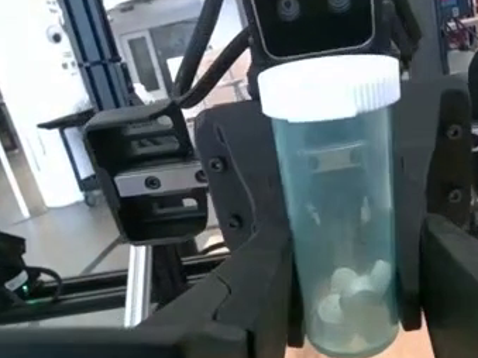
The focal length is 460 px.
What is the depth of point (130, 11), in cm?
460.5
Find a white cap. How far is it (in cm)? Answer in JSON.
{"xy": [325, 88], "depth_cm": 8.3}
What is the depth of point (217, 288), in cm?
6.9
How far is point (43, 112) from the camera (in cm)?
377.0
